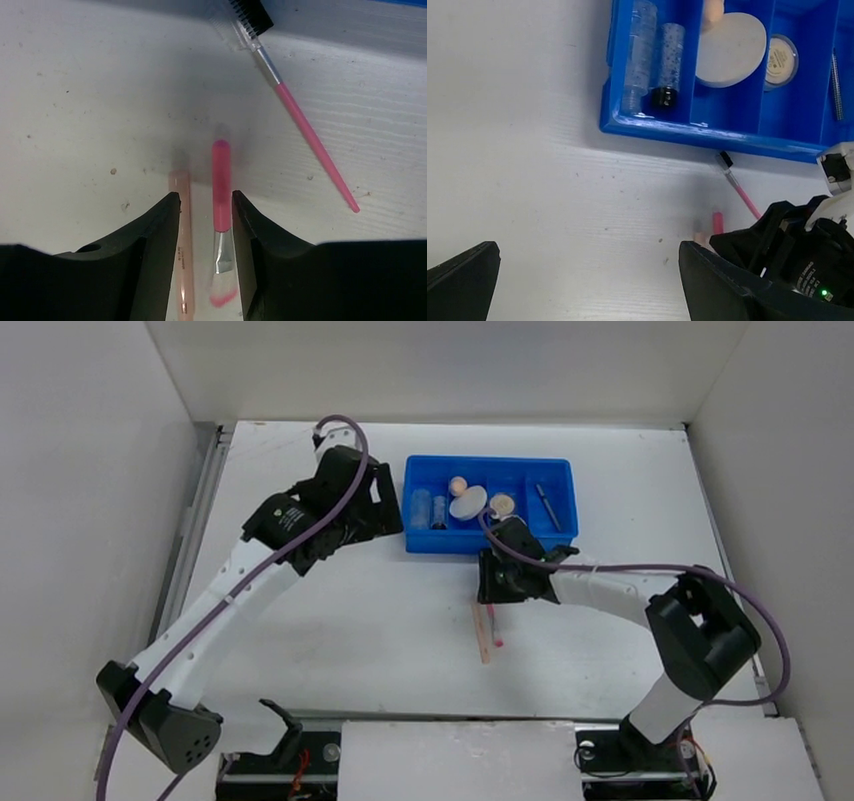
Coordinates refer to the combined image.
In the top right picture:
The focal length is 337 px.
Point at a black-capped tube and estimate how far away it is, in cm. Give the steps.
Position in the image: (668, 65)
Opposite edges: (663, 108), (675, 23)
Size in pixels = √((675 - 663)² + (108 - 23)²) = 86 px
Real size ≈ 9.2 cm
Depth = focal length · real size / size in pixels = 337 · 9.2 / 86 = 36.1 cm
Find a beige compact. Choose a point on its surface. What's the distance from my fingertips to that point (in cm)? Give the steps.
Where the fingertips would meet: pixel (586, 248), depth ≈ 14.9 cm
Beige compact: pixel (780, 59), depth ≈ 39.9 cm
Forward = object depth - fingertip depth = 39.9 - 14.9 = 25.0 cm
Right of the fingertips ≈ 22.3 cm
Down from the fingertips ≈ -19.9 cm
Total distance = √(forward² + right² + down²) = √(25.0² + 22.3² + (-19.9)²) = 39.0 cm
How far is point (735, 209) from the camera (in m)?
0.437
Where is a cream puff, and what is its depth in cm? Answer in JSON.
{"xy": [732, 50], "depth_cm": 36.9}
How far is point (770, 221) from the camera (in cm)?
30.8
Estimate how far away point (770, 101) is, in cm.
43.2
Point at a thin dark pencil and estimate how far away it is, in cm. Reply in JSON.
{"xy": [836, 87], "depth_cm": 44.2}
